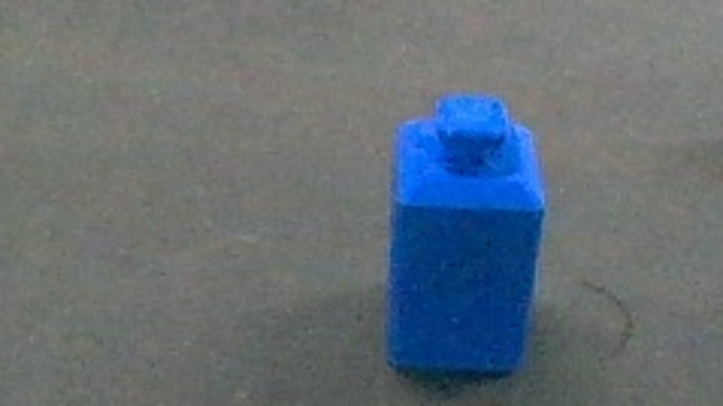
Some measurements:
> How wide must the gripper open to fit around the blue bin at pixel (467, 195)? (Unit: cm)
Something like 4.6 centimetres.
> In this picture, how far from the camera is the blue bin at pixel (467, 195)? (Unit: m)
The blue bin at pixel (467, 195) sits about 0.379 metres away.
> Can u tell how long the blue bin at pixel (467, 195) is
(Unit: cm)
It comes to about 9.4 centimetres.
